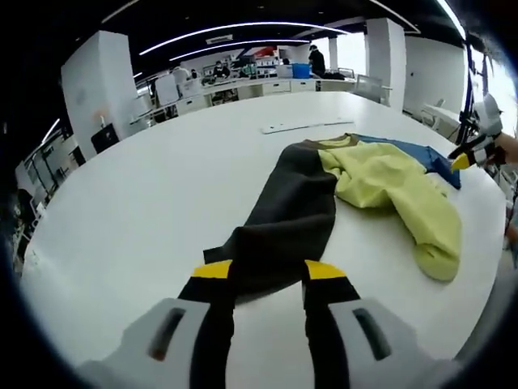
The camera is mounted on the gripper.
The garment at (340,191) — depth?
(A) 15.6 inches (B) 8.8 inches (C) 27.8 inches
B
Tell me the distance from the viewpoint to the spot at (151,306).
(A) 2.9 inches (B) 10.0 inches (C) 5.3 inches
C
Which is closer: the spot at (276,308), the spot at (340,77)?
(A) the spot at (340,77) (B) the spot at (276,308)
B
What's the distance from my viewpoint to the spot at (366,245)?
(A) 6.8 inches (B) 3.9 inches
A
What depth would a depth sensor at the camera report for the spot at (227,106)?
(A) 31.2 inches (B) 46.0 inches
A
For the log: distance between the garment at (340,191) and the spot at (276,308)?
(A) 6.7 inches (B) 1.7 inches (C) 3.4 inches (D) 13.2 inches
A
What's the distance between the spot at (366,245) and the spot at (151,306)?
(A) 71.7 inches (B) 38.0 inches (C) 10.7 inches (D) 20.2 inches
C
